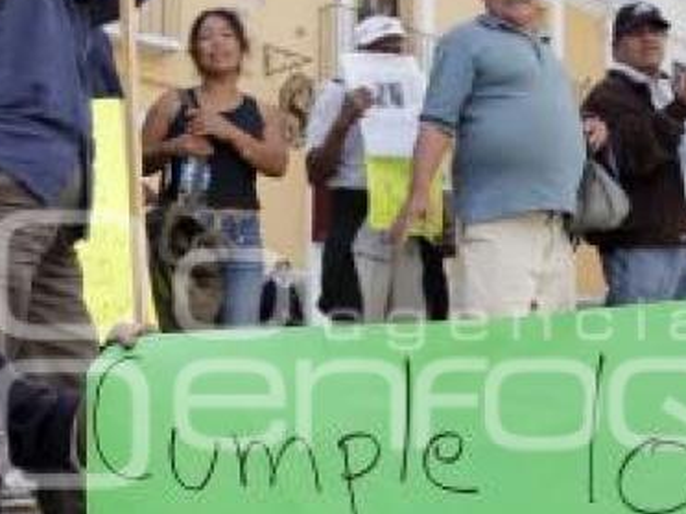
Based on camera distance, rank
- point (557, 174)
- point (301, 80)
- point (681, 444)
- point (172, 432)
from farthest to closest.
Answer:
point (301, 80) → point (557, 174) → point (172, 432) → point (681, 444)

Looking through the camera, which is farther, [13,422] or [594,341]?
[13,422]

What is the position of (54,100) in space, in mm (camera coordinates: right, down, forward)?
(-518, -280, 2507)

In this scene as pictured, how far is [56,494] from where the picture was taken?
293 centimetres

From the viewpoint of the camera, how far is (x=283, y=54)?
15413 millimetres

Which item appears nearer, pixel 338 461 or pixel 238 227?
pixel 338 461

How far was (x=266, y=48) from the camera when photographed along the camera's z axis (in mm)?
15310

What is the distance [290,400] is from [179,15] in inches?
518

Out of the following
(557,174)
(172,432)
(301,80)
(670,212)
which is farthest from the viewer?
(301,80)

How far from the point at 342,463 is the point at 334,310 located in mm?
3280

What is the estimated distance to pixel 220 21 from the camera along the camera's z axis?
173 inches

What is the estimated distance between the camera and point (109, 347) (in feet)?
5.62

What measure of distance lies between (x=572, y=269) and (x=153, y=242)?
48.6 inches

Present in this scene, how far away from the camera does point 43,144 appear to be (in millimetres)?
2490

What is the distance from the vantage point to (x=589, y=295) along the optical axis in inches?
730

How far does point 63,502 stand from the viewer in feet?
9.80

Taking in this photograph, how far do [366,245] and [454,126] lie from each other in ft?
3.09

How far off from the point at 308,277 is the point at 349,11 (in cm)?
353

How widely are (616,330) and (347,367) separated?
1.04ft

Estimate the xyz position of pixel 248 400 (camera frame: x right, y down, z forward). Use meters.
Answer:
(-0.11, 0.17, 1.61)

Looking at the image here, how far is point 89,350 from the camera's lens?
2.74m

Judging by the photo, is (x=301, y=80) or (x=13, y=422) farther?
(x=301, y=80)

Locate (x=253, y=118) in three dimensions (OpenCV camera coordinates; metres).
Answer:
(-0.28, -0.44, 4.43)
